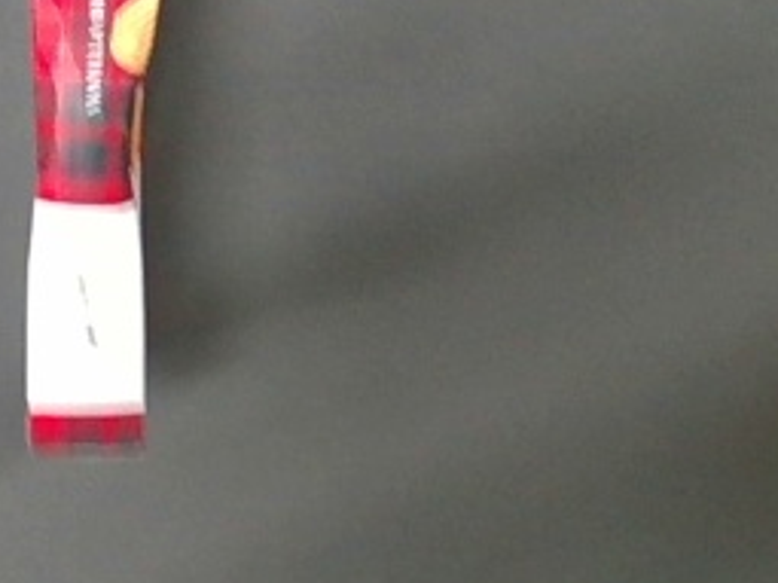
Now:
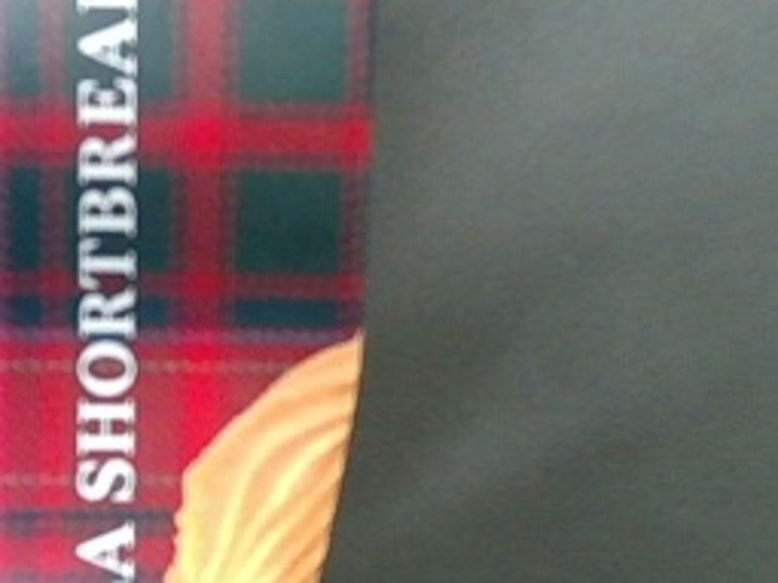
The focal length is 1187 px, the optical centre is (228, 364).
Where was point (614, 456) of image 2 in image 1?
[304, 53]
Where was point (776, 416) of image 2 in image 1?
[376, 39]
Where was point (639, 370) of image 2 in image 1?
[316, 15]
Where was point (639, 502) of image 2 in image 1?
[315, 75]
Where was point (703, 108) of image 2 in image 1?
out of view
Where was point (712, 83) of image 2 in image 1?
out of view
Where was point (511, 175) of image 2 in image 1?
out of view
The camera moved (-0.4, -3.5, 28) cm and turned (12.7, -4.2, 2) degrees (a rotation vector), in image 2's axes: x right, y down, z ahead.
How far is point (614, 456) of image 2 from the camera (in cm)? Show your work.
Match in image 1: (304, 53)
Lens distortion: small
Corrected for the turn = (304, 53) rotated by (-12.7, 4.2, -2) degrees = (382, 318)
Shift in x = 382 - 614 = -232 px
Pixels from centre = 382 - 228 = 154 px
Depth = (focal length · move right - pixels from centre · move ahead) / shift = (1187 · (-0.4) - 154 · 28) / (-232) = (-474.8 - 4312) / (-232) = -4786.8 / (-232) = 20.6 cm
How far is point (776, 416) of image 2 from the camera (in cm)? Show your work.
Match in image 1: (376, 39)
Lens distortion: small
Corrected for the turn = (376, 39) rotated by (-12.7, 4.2, -2) degrees = (452, 302)
Shift in x = 452 - 776 = -324 px
Pixels from centre = 452 - 228 = 224 px
Depth = (focal length · move right - pixels from centre · move ahead) / shift = (1187 · (-0.4) - 224 · 28) / (-324) = (-474.8 - 6272) / (-324) = -6746.8 / (-324) = 20.8 cm
